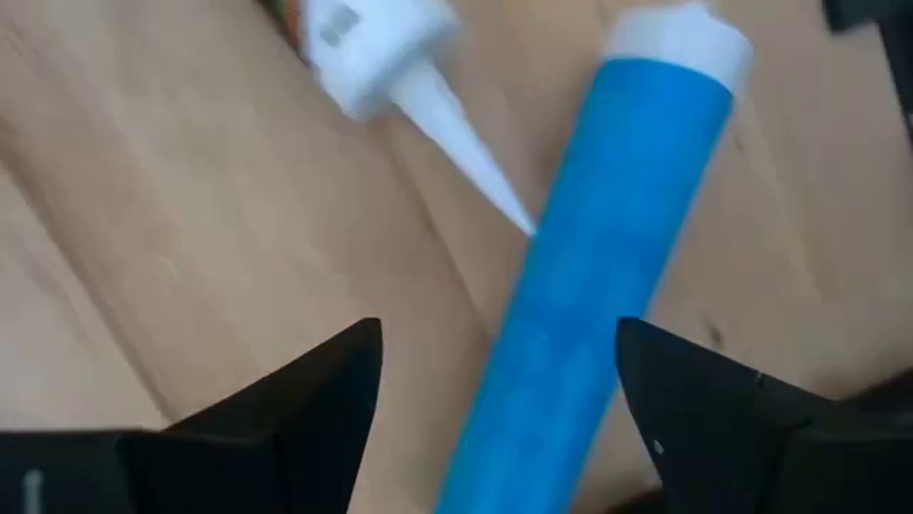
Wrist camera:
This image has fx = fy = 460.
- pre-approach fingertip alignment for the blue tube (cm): right 5.2, up 5.0
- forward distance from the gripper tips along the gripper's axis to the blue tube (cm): 5.8
